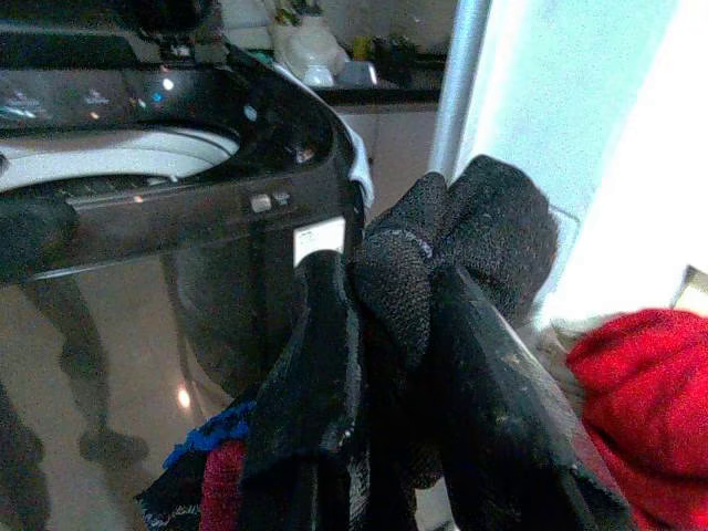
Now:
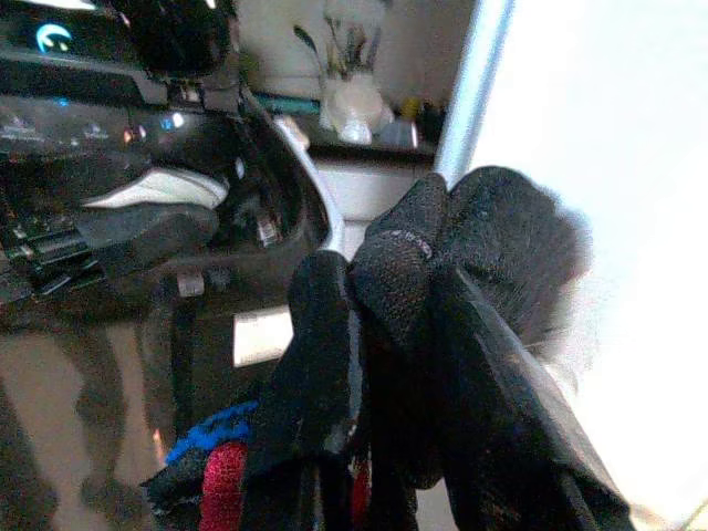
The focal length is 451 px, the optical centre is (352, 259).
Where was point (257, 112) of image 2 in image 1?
[250, 59]
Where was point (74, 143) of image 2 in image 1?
[75, 111]
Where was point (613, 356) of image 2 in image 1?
[603, 180]
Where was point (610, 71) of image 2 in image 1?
out of view
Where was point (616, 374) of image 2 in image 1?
[606, 191]
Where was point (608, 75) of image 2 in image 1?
out of view
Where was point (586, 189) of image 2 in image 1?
[571, 66]
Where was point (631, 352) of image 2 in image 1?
[614, 173]
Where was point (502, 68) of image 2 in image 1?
out of view
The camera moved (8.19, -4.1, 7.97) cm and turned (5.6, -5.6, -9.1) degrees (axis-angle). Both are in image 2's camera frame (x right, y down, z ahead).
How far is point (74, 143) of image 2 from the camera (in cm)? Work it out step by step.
Same point in image 1: (75, 111)
Lens distortion: small
Corrected for the turn = (75, 111) rotated by (-5.6, 5.6, 9.1) degrees = (160, 129)
Parallax in x = 160 − 74 = 86 px
Pixels from centre = 160 − 352 = -192 px
Depth = (focal length × move right − pixels from centre × move ahead) / parallax = (451 × 8.19 − (-192) × 7.97) / 86 = (3693.69 − (-1530.24)) / 86 = 5223.93 / 86 = 60.7 cm
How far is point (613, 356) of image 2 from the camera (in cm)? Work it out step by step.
Same point in image 1: (603, 180)
Lens distortion: small
Corrected for the turn = (603, 180) rotated by (-5.6, 5.6, 9.1) degrees = (668, 267)
Parallax in y = 267 − 356 = -89 px
Pixels from centre = 267 − 259 = 8 px
Depth = (focal length × move down − pixels from centre × move ahead) / parallax = (451 × (-4.1) − 8 × 7.97) / (-89) = (-1849.1 − 63.76) / (-89) = -1912.86 / (-89) = 21.5 cm
